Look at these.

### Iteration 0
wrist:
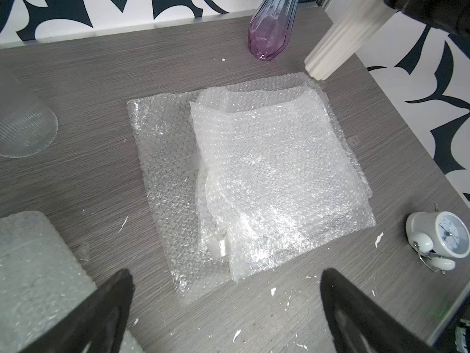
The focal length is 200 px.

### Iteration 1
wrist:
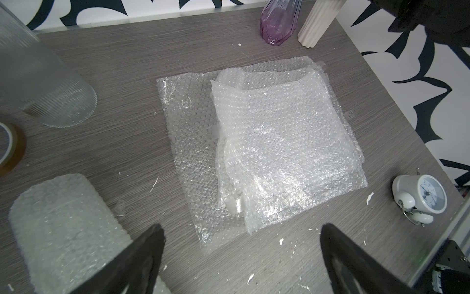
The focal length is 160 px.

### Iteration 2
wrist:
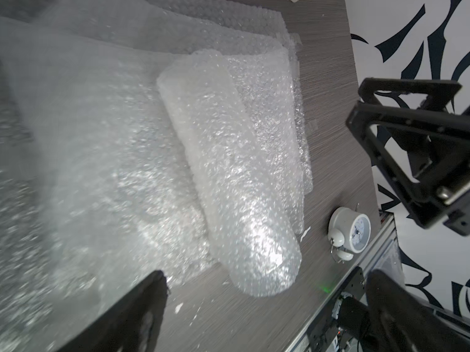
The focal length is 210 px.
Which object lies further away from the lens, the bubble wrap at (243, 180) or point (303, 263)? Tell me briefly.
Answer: Point (303, 263) is the farther one.
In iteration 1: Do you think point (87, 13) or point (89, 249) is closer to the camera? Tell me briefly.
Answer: Point (89, 249).
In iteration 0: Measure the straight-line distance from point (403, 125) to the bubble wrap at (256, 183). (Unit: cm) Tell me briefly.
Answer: approx 46 centimeters
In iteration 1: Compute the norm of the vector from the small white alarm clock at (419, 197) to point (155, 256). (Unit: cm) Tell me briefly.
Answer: Somewhere around 49 centimeters.
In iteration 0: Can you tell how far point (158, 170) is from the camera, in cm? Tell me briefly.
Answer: About 31 centimeters from the camera.
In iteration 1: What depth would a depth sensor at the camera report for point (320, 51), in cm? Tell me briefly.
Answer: Roughly 49 centimeters from the viewpoint.
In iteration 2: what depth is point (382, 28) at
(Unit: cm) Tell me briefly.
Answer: Somewhere near 43 centimeters.
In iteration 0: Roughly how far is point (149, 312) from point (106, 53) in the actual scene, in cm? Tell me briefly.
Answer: Looks like 42 centimeters.
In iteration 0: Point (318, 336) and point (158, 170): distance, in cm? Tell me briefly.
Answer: It comes to 34 centimeters.
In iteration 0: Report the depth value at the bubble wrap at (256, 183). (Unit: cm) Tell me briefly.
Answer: It's 34 centimeters away.
